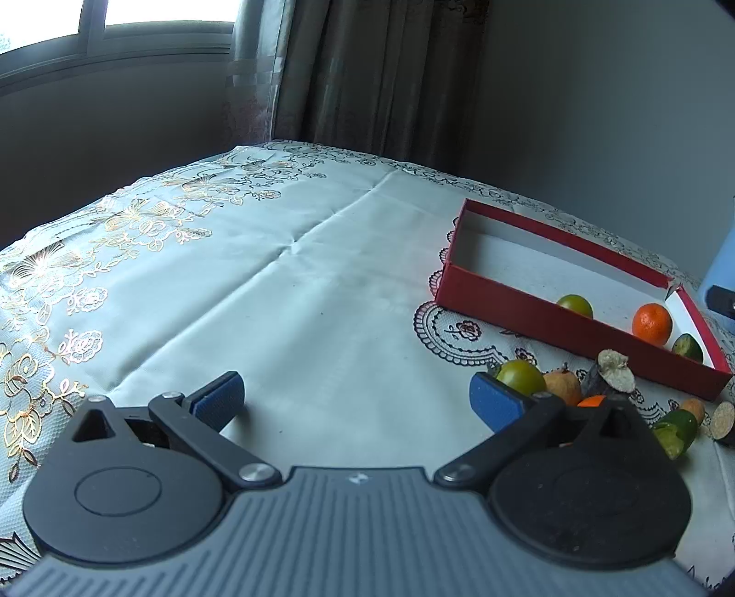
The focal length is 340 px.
Question: What distance separates the spot at column 543, row 385 from the camera?
Options: 15.5 centimeters | 3.4 centimeters | 9.4 centimeters | 5.7 centimeters
Answer: 15.5 centimeters

Question: Is it the spot at column 371, row 86 or the spot at column 308, row 174 that's closer to the camera?
Options: the spot at column 308, row 174 | the spot at column 371, row 86
Answer: the spot at column 308, row 174

Question: So how far is the spot at column 543, row 385 from the spot at column 395, row 256?
Options: 17.5 centimeters | 30.8 centimeters
Answer: 17.5 centimeters

Question: Can you tell me which is farther away, the spot at column 569, row 239 or the spot at column 265, row 159?
Options: the spot at column 265, row 159 | the spot at column 569, row 239
Answer: the spot at column 265, row 159

